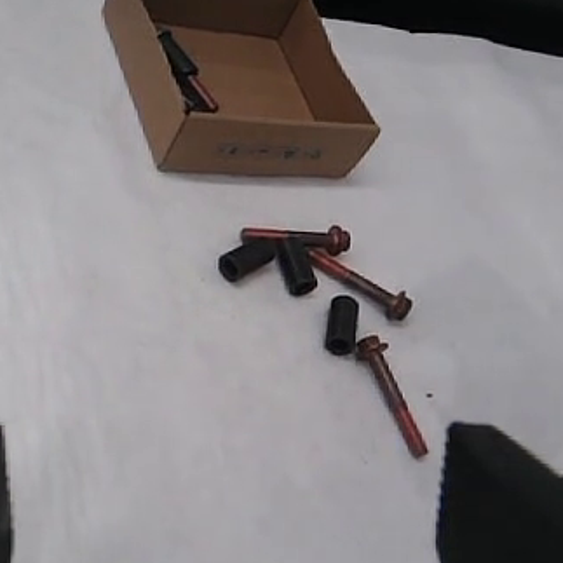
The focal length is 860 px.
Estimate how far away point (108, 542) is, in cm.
40.0
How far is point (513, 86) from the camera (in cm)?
82.0
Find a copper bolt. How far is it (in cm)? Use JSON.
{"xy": [372, 347], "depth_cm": 52.2}
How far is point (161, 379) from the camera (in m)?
0.464
